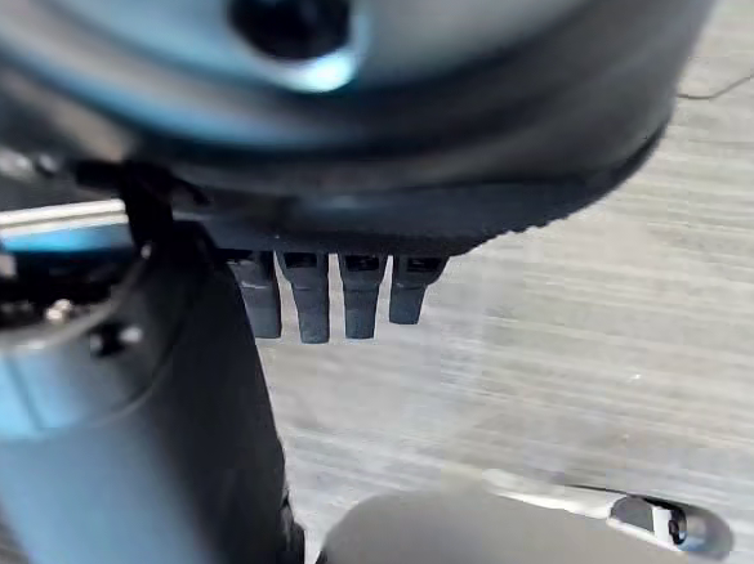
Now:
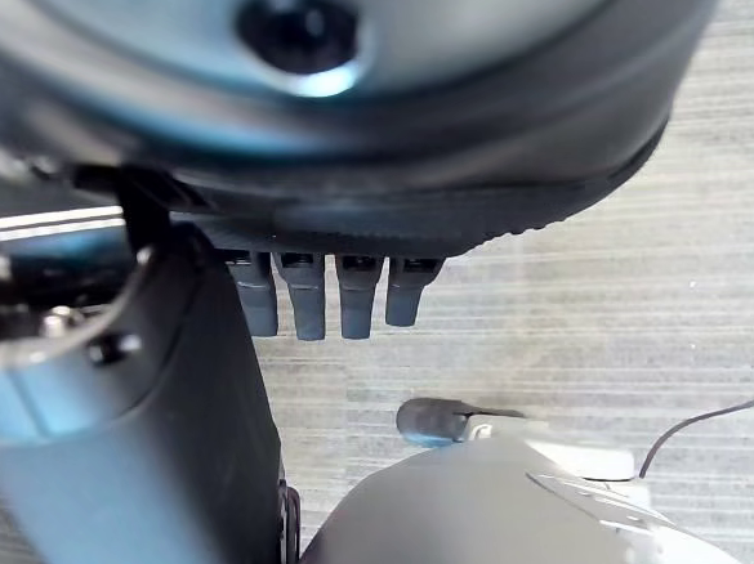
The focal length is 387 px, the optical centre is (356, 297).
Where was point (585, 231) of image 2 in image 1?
[547, 306]
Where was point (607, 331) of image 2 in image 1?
[551, 406]
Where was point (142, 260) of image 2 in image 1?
on the gripper
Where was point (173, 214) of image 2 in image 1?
on the gripper
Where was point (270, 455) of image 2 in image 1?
on the gripper
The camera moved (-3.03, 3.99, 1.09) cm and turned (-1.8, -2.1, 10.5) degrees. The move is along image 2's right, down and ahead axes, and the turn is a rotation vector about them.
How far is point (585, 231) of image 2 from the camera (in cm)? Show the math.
Match in image 1: (547, 306)
Lens distortion: small
Corrected for the turn = (547, 306) rotated by (1.8, 2.1, -10.5) degrees = (562, 257)
Shift in y = 257 - 231 = 26 px
Pixels from centre = 257 - 297 = -40 px
Depth = (focal length × move down - pixels from centre × move ahead) / shift = (387 × 3.99 - (-40) × 1.09) / 26 = (1544.13 - (-43.6)) / 26 = 1587.73 / 26 = 61.1 cm
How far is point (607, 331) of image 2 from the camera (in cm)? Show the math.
Match in image 1: (551, 406)
Lens distortion: small
Corrected for the turn = (551, 406) rotated by (1.8, 2.1, -10.5) degrees = (583, 356)
Shift in y = 356 - 331 = 25 px
Pixels from centre = 356 - 297 = 59 px
Depth = (focal length × move down - pixels from centre × move ahead) / shift = (387 × 3.99 - 59 × 1.09) / 25 = (1544.13 - 64.31) / 25 = 1479.82 / 25 = 59.2 cm
